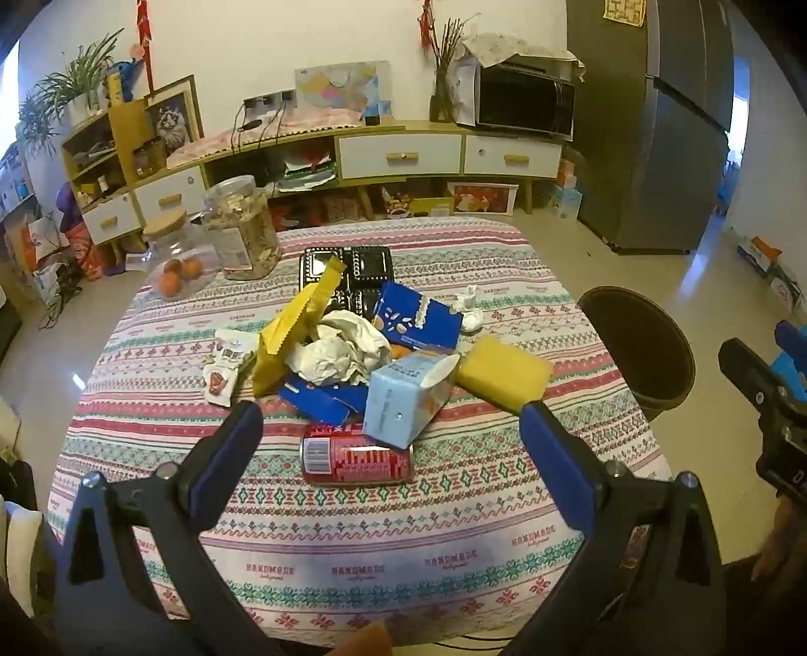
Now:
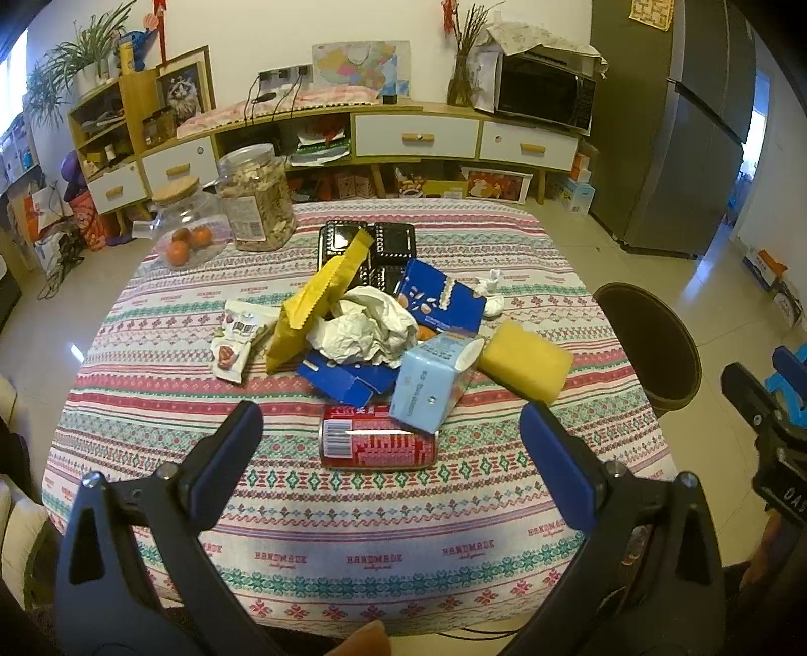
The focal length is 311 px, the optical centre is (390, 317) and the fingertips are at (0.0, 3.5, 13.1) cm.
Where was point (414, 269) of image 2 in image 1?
[389, 291]
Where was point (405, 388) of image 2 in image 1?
[374, 406]
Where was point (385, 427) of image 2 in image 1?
[361, 443]
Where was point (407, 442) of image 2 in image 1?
[382, 457]
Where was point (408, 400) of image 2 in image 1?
[378, 418]
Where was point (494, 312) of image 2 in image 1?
[473, 326]
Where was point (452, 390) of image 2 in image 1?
[419, 406]
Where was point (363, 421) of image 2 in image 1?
[340, 438]
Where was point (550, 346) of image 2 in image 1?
[529, 357]
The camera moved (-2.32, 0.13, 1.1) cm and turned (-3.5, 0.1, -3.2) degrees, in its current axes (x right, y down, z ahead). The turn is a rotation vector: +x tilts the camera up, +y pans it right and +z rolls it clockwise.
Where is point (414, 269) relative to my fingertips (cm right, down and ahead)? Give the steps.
In image 1: (389, 291)
Lens distortion: small
Without the rotation = (389, 291) rotated by (3.5, -0.1, 3.2) degrees = (390, 272)
Parallax in x = 390 − 414 = -24 px
Pixels from centre = 390 − 390 = 0 px
Depth = (focal length × move right − pixels from centre × move ahead) ÷ parallax = (311 × (-2.32) − 0 × 1.1) ÷ (-24) = (-721.52 − 0) ÷ (-24) = -721.52 ÷ (-24) = 30.1 cm
Right of the camera = (x − centre x) × depth ÷ focal length = (414 − 390) × 30.1 ÷ 311 = 2.3 cm
Down from the camera = (y − centre y) × depth ÷ focal length = (269 − 317) × 30.1 ÷ 311 = -4.6 cm
From the fingertips = (right, down, depth) − fingertips = (2.3, -4.6, 30.1) − (0.0, 3.5, 13.1) = (2.3, -8.1, 17.0) cm
Between the fingers? no
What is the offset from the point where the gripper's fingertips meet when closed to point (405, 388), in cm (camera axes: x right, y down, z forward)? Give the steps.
In image 1: (374, 406)
Lens distortion: small
Without the rotation = (374, 406) rotated by (3.5, -0.1, 3.2) degrees = (369, 385)
Parallax in x = 369 − 405 = -36 px
Pixels from centre = 369 − 390 = -21 px
Depth = (focal length × move right − pixels from centre × move ahead) ÷ parallax = (311 × (-2.32) − (-21) × 1.1) ÷ (-36) = (-721.52 − (-23.1)) ÷ (-36) = -698.42 ÷ (-36) = 19.4 cm
Right of the camera = (x − centre x) × depth ÷ focal length = (405 − 390) × 19.4 ÷ 311 = 0.9 cm
Down from the camera = (y − centre y) × depth ÷ focal length = (388 − 317) × 19.4 ÷ 311 = 4.4 cm
From the fingertips = (right, down, depth) − fingertips = (0.9, 4.4, 19.4) − (0.0, 3.5, 13.1) = (0.9, 0.9, 6.3) cm
Between the fingers? no
